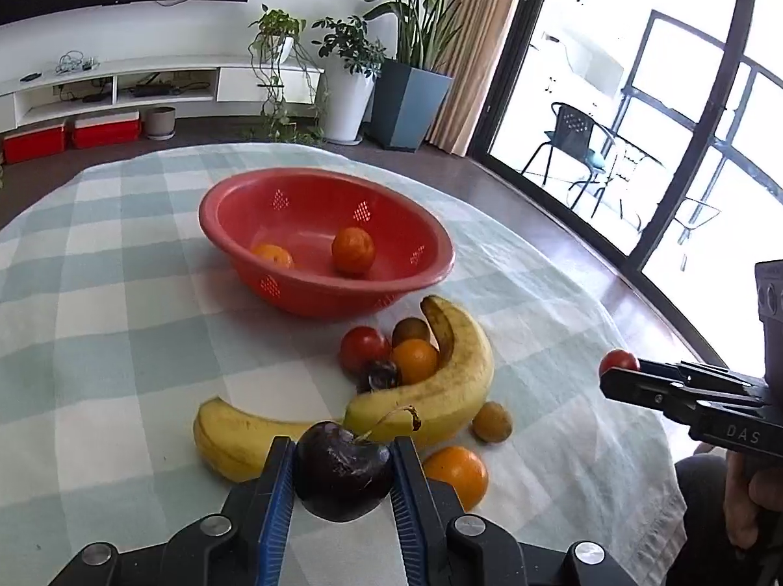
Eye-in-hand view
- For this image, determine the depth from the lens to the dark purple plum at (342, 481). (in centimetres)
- Approximately 10.4 cm
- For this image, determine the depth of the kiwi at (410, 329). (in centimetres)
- Approximately 25.9 cm
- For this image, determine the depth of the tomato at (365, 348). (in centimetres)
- Approximately 25.2 cm
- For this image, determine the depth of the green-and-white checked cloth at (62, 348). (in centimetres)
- Approximately 22.1 cm
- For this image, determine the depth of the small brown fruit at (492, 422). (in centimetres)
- Approximately 24.1 cm
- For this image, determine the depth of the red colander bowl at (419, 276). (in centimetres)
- Approximately 25.1 cm
